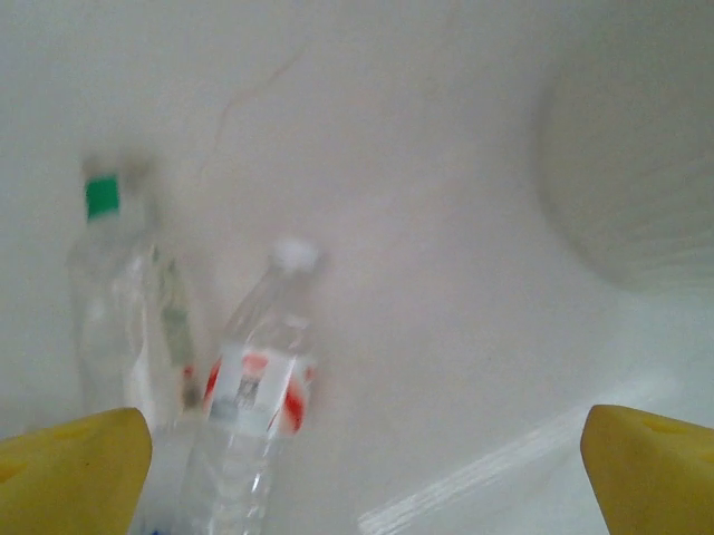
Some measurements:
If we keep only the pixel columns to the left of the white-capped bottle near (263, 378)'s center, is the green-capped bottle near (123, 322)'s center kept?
yes

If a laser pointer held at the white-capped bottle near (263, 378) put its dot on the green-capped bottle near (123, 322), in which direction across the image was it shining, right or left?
left

